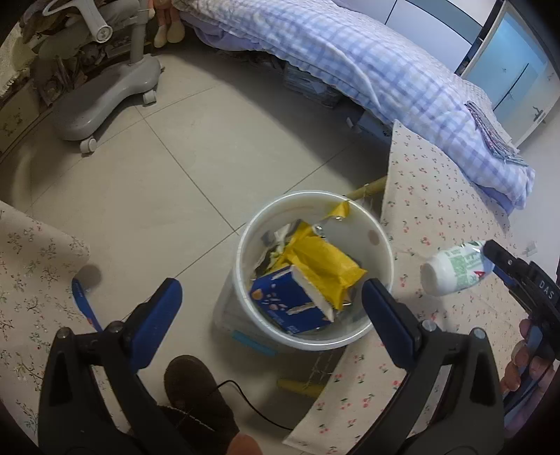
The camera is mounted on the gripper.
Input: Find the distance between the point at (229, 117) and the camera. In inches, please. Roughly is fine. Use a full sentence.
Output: The distance from the camera to the point at (229, 117) is 28 in.
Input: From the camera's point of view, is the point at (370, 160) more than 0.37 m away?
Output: yes
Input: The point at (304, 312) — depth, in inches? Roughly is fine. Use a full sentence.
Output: Measured from the camera, the point at (304, 312) is 9 in away.
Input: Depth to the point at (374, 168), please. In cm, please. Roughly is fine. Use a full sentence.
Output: From the lens, the point at (374, 168) is about 76 cm away.
